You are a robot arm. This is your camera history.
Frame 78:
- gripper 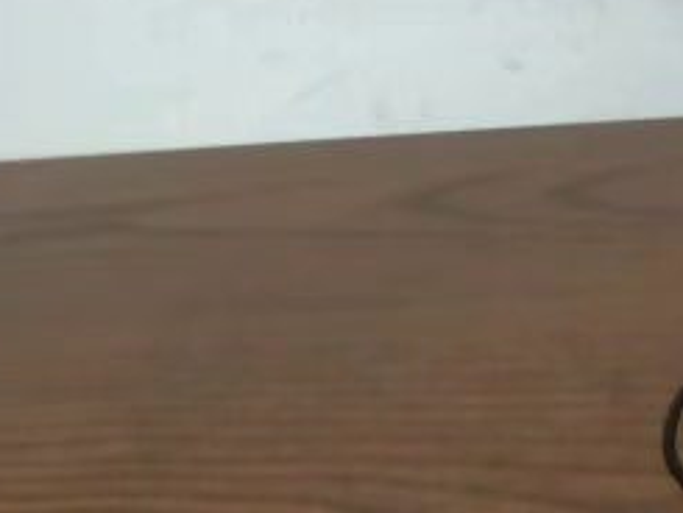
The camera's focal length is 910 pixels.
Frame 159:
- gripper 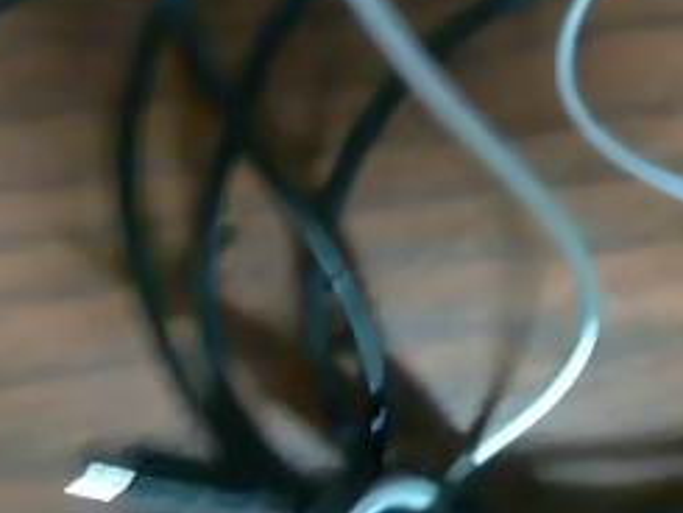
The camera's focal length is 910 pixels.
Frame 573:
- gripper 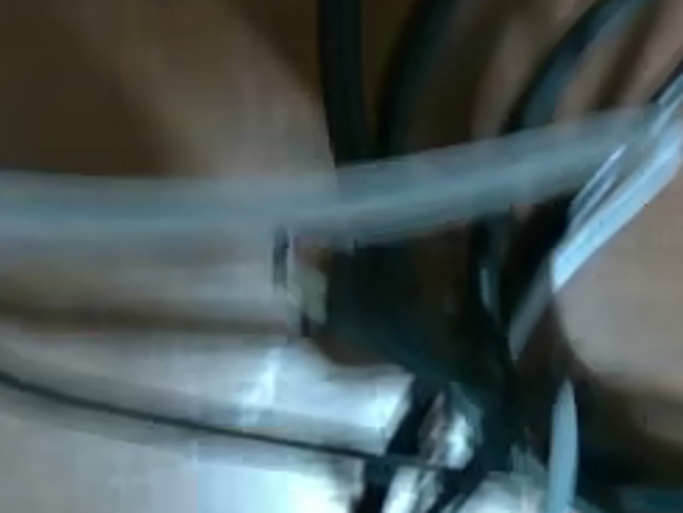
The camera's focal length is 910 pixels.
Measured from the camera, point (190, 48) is 12.3 cm away.
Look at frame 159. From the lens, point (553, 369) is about 17.3 cm away.
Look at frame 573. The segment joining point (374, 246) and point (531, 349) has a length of 3.2 cm.
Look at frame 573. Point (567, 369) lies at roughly 14.5 cm from the camera.
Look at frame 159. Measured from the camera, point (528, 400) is 17.4 cm away.
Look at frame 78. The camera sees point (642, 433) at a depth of 33.8 cm.
